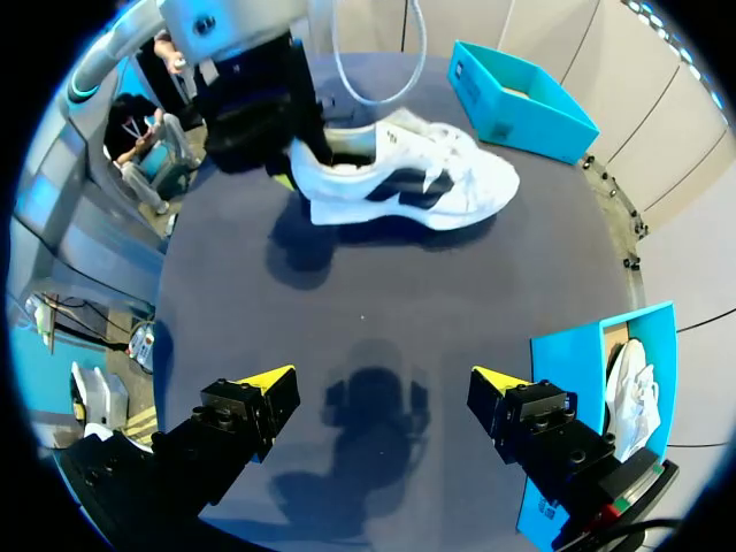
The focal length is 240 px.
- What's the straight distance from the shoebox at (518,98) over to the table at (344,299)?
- The estimated distance from the table at (344,299) to the shoebox at (518,98) is 47.7 cm.
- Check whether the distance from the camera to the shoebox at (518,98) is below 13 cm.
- No
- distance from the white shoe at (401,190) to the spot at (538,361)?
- The real-world distance between the white shoe at (401,190) and the spot at (538,361) is approximately 30.7 cm.
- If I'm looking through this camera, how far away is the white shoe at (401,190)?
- The range from the camera to the white shoe at (401,190) is 24.8 cm.
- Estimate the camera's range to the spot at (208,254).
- The spot at (208,254) is at a depth of 33.5 cm.
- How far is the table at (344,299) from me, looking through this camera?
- The camera sees the table at (344,299) at a depth of 32.1 cm.
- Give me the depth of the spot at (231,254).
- In this image, the depth of the spot at (231,254) is roughly 33.6 cm.
